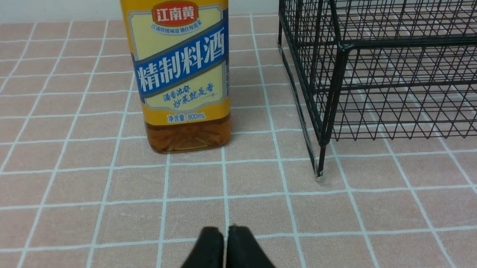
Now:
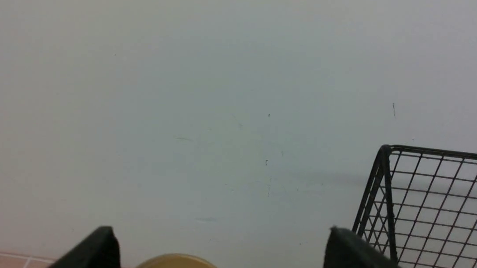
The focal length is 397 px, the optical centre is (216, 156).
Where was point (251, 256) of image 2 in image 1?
out of view
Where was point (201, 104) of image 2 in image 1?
out of view
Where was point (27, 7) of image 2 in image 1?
out of view
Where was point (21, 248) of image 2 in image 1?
[27, 15]
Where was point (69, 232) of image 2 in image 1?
out of view
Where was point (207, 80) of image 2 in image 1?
out of view
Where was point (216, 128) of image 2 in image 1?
out of view
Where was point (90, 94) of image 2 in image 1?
out of view
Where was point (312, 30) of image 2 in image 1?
out of view
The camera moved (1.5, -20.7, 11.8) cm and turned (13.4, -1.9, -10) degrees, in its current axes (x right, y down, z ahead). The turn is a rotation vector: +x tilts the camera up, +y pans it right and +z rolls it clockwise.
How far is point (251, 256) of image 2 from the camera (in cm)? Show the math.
Same point in image 1: out of view, so can't triangulate
Estimated depth: about 43.5 cm
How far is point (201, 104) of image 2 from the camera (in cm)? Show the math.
Same point in image 1: out of view, so can't triangulate
Estimated depth: about 34.9 cm
